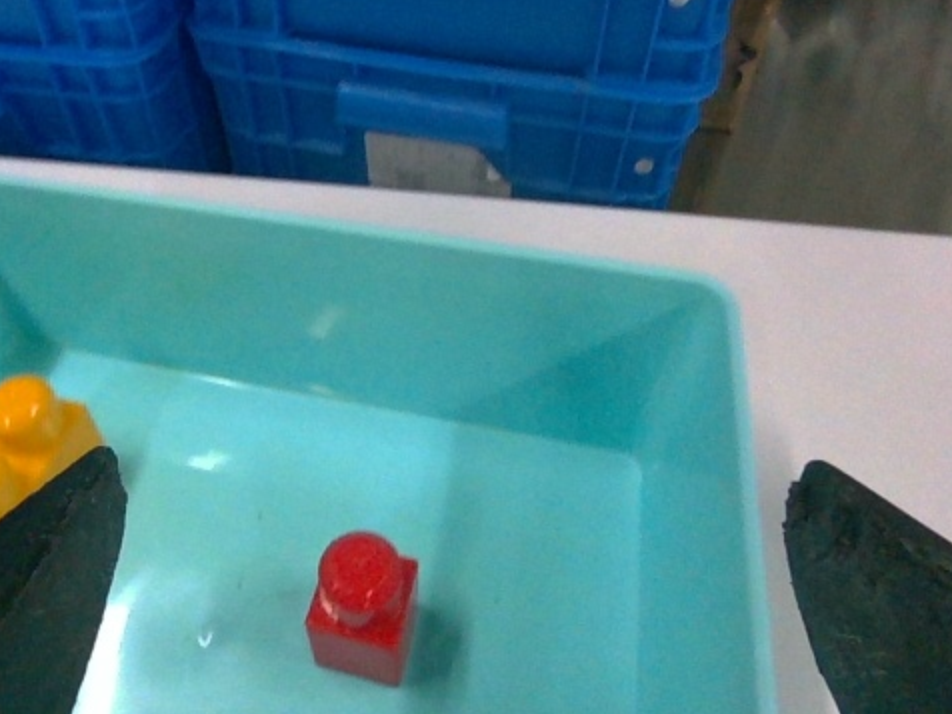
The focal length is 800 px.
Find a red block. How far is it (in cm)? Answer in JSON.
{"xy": [359, 623], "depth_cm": 24.8}
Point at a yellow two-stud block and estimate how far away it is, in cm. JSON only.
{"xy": [39, 431], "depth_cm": 29.4}
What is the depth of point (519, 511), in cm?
32.1
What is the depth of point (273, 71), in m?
0.499
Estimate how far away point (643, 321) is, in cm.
28.3
